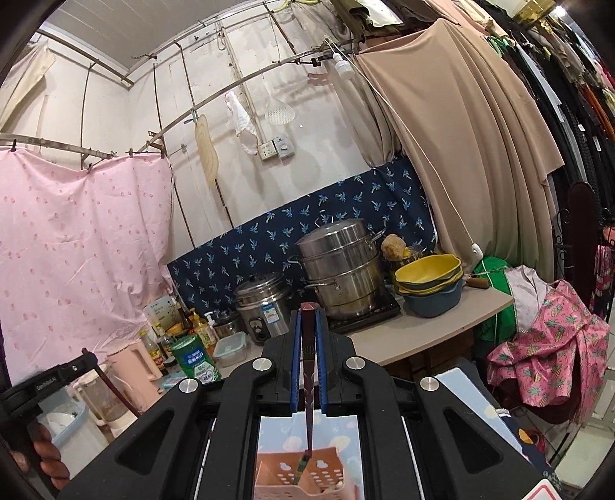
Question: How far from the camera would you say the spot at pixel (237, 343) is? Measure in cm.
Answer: 90.4cm

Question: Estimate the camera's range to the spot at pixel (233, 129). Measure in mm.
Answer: 1191mm

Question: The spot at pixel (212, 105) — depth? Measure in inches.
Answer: 45.9in

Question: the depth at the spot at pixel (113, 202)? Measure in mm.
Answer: 880mm

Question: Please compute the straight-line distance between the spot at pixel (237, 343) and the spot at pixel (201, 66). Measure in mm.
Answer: 1752mm

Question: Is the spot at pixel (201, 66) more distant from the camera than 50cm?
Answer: Yes

